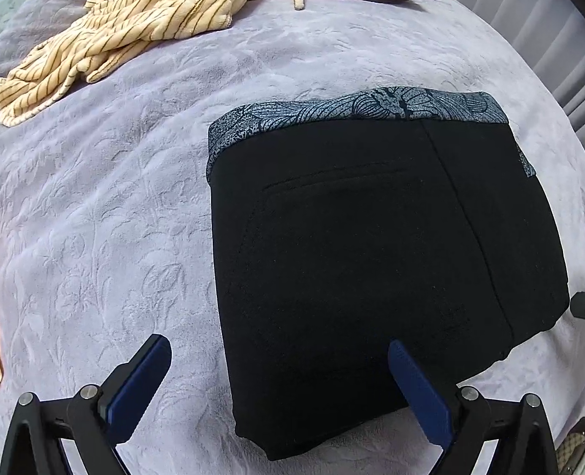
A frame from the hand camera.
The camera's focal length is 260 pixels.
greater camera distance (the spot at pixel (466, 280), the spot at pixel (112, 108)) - the spot at pixel (112, 108)
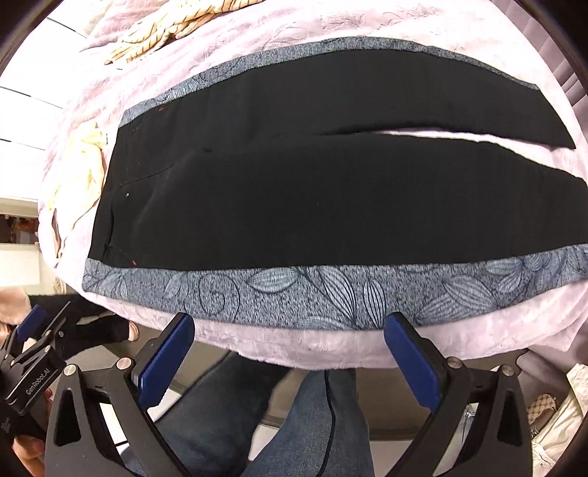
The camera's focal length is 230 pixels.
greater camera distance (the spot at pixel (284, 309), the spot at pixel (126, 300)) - the spot at pixel (126, 300)
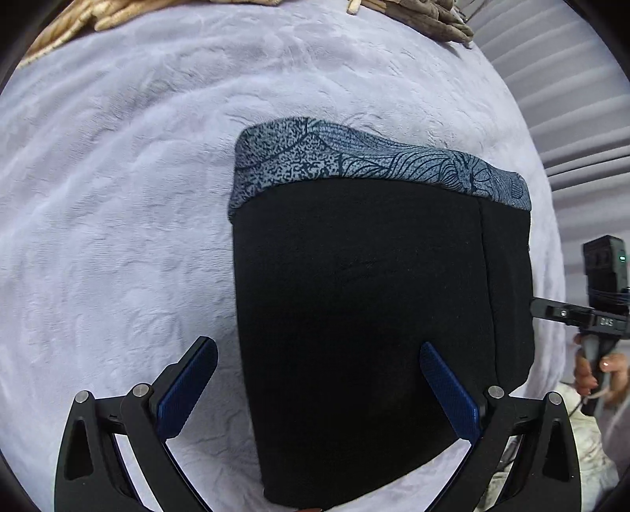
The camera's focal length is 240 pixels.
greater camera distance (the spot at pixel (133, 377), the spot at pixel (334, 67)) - the spot at pixel (334, 67)
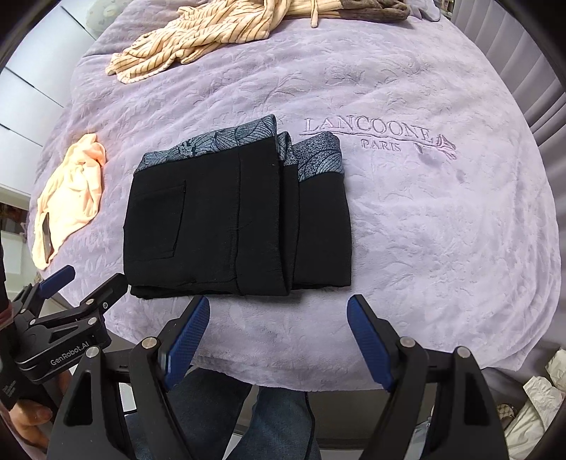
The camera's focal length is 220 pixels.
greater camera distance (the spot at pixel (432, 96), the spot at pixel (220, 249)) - the spot at pixel (432, 96)
